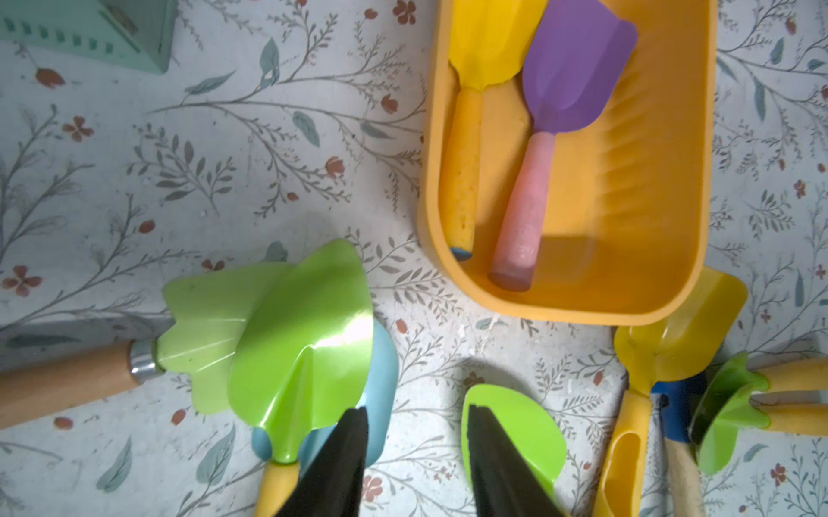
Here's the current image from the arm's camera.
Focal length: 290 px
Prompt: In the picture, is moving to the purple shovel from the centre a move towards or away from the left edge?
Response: away from

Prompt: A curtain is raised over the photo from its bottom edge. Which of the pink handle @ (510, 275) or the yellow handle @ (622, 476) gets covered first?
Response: the yellow handle

